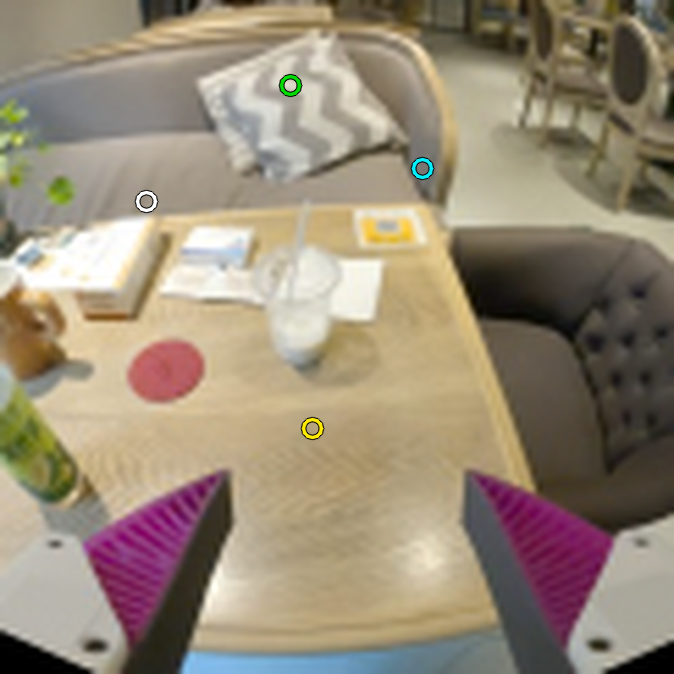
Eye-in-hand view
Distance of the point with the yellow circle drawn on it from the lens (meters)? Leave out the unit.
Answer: 0.47
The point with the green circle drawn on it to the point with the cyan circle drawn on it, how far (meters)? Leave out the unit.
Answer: 0.44
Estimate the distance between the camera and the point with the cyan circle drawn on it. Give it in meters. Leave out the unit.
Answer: 1.21
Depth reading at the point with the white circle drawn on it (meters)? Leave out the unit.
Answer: 1.21
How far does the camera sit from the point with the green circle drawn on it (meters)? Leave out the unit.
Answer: 1.22
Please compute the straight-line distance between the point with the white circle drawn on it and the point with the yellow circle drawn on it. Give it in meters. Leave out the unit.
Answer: 0.99
